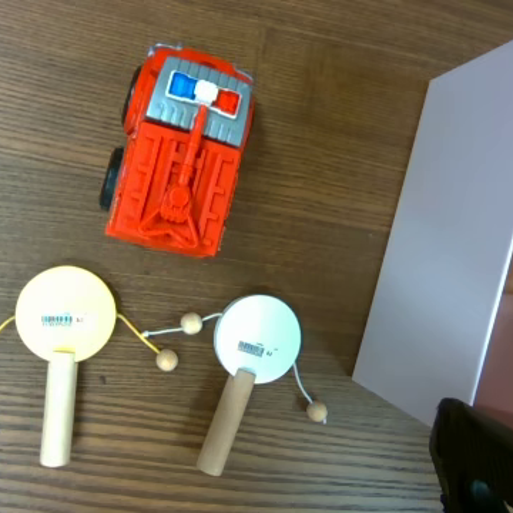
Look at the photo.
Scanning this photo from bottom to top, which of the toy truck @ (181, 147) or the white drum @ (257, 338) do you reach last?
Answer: The toy truck.
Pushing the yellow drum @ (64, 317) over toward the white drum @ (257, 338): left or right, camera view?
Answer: Right.
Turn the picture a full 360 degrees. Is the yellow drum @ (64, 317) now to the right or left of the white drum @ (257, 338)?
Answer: Left.
